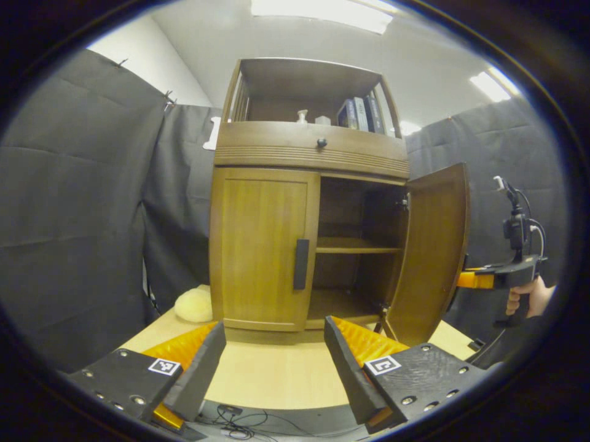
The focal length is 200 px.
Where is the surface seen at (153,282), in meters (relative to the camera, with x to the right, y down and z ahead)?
(-0.832, 0.422, 0.892)

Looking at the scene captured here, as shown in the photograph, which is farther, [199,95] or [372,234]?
[199,95]

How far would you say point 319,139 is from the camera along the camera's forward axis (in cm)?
47.2

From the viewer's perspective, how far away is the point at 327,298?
755 mm

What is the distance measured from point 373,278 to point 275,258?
0.441 meters

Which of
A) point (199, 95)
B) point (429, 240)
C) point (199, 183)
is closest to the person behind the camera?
point (429, 240)

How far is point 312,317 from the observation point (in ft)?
1.944

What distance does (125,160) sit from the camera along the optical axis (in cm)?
67.9

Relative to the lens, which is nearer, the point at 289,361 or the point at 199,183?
the point at 289,361

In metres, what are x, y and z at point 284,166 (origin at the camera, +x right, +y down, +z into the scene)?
(-0.024, -0.161, 0.489)

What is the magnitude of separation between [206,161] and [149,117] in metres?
0.557

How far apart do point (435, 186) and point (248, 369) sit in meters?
0.721

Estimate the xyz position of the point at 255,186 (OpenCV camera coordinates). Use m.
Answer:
(-0.099, -0.098, 0.480)

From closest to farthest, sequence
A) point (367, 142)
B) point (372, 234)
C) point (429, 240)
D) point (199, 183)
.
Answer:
point (429, 240)
point (367, 142)
point (372, 234)
point (199, 183)

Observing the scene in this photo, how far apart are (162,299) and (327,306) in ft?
3.208

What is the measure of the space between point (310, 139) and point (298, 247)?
0.326 meters

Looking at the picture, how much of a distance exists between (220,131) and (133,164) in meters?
0.707

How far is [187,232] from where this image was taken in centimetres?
94.9

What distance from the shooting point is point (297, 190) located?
1.601ft

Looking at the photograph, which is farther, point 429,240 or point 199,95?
point 199,95

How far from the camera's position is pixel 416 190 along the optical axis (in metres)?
0.468

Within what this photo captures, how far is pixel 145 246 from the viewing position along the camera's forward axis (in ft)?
2.860

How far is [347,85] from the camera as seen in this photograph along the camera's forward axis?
0.647m
